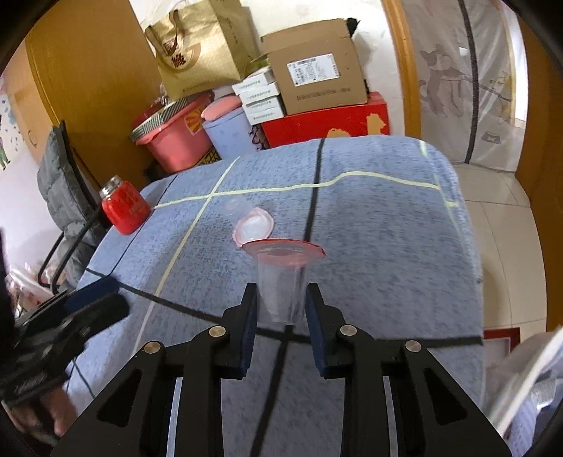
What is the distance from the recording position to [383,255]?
0.152 m

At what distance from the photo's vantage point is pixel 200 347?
68mm

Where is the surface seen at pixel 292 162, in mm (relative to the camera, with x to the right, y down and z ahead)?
(18, -104, 294)

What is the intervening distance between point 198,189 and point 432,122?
1.103 meters

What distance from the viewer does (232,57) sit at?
1.450ft

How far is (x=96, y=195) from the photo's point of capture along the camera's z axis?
17.84 inches

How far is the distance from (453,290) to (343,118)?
0.577 m

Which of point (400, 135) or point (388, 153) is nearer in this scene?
point (388, 153)

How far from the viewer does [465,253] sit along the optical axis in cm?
13.5

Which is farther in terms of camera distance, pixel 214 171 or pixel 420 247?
pixel 214 171

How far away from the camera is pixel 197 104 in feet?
2.204

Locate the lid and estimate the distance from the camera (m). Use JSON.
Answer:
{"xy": [254, 225], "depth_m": 0.230}

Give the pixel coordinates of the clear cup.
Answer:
(281, 281)

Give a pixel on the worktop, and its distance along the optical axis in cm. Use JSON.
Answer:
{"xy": [387, 225], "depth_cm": 16.9}

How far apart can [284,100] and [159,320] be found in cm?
62.0

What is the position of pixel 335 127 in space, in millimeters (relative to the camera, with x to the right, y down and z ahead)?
(166, -325, 574)

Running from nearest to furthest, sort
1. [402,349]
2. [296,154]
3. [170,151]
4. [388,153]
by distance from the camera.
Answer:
1. [402,349]
2. [388,153]
3. [296,154]
4. [170,151]

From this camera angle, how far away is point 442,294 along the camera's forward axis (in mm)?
117

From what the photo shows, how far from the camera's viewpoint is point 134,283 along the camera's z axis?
0.237m

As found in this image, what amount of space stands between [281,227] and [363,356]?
6.40 inches
